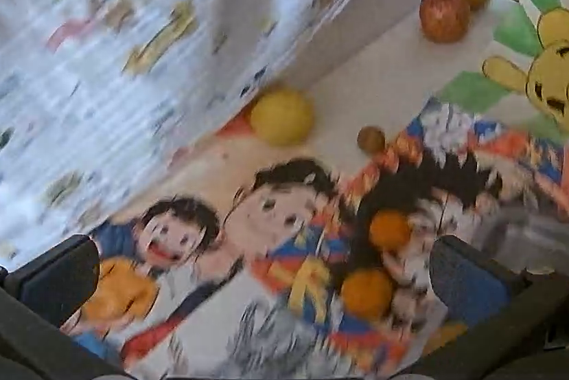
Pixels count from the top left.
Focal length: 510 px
(1) After the wrist spins the camera half a turn around its viewing axis, where would the small orange at 389,230 be relative to the yellow fruit at 283,118: left or right?
Solution: left
(2) Suppose each object is pasted where the other one was. Is the yellow fruit at 283,118 now to the left or right of the small orange at 389,230?
Solution: right
(3) Dragging the metal tray at 523,239 to the left in the image: toward the centre or away from the centre?
Solution: toward the centre
(4) If each half of the frame held a separate inventory, which half's inventory, right or left, would contain the metal tray at 523,239?
Solution: right
